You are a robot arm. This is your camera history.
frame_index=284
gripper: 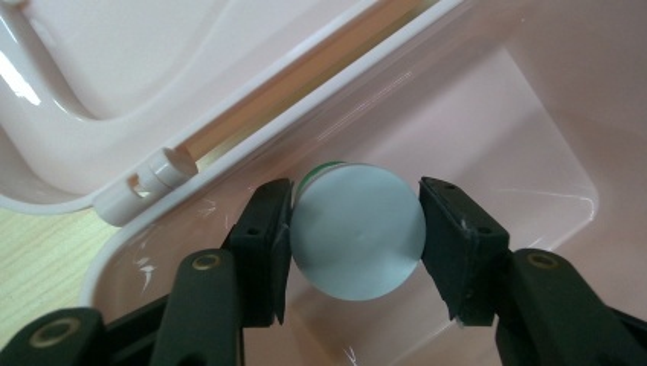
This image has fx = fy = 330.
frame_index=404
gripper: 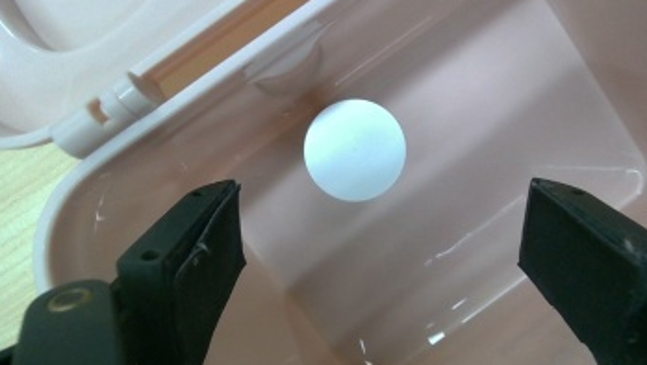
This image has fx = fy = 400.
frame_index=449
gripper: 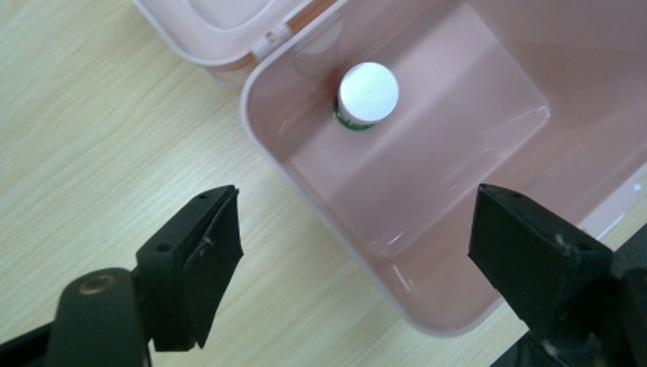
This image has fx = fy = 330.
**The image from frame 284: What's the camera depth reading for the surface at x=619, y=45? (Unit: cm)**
15.7

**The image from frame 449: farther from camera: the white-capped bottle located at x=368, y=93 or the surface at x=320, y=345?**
surface at x=320, y=345

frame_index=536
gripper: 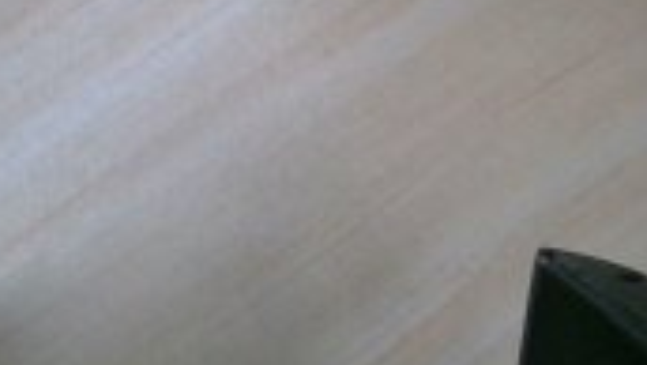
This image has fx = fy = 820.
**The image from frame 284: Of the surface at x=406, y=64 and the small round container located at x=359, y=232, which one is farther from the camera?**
surface at x=406, y=64

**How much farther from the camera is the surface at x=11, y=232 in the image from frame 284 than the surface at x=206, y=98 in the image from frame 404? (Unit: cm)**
10.5

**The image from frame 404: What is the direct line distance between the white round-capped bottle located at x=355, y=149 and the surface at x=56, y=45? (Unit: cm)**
9.9

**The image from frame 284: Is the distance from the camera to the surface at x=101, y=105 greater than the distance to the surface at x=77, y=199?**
yes

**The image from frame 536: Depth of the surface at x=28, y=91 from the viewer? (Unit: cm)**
12.0

